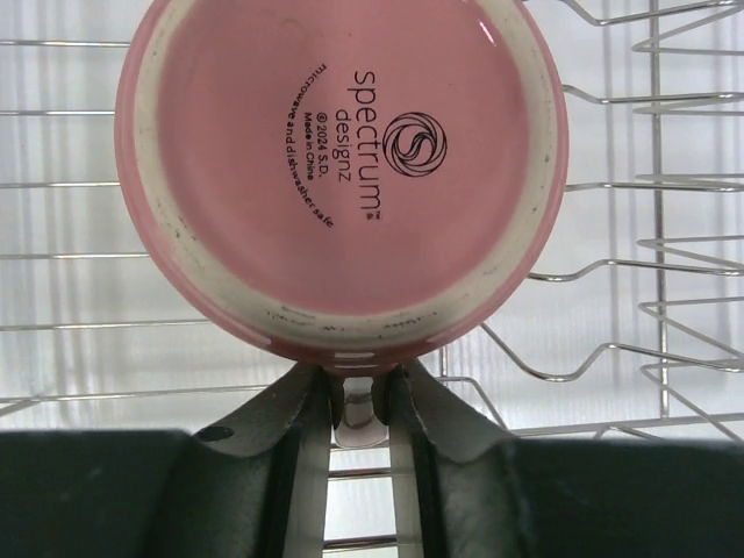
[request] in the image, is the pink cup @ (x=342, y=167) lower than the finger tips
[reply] No.
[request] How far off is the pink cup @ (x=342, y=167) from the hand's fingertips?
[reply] About 0.069 m from the pink cup @ (x=342, y=167).
